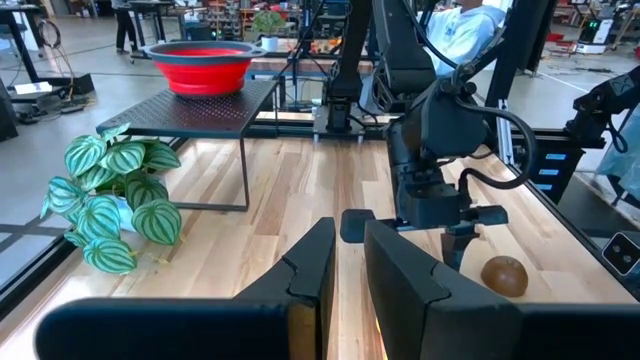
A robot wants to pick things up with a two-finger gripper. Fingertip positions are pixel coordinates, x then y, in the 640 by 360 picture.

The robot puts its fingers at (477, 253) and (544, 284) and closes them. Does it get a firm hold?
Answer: No

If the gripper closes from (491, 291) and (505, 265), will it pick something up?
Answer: Yes

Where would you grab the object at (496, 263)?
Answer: [[470, 262], [541, 296]]

